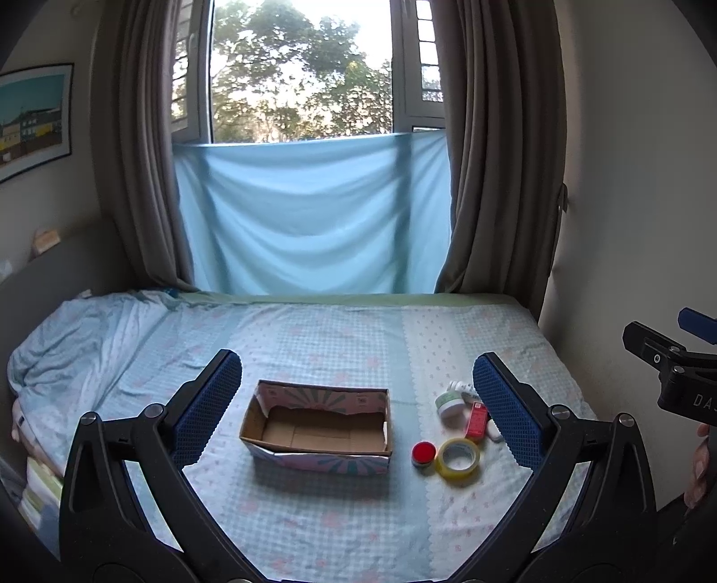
* **the point at 520,426 distance to camera (cm):** 6.8
* **camera-to-point at 507,351 distance (cm):** 75.6
* **the point at 455,271 depth estimate (cm):** 106.4
* **the point at 192,261 depth estimate (cm):** 126.4
* **the point at 149,168/the point at 204,117 farther from lens:** point at 204,117
* **point-to-point distance the point at 455,271–the point at 192,261 (cm):** 128.3
* **straight-line distance the point at 149,168 to the point at 520,426 (cm):** 130.0
* **Euclidean distance the point at 204,117 to the point at 239,351 (cm):** 103.8
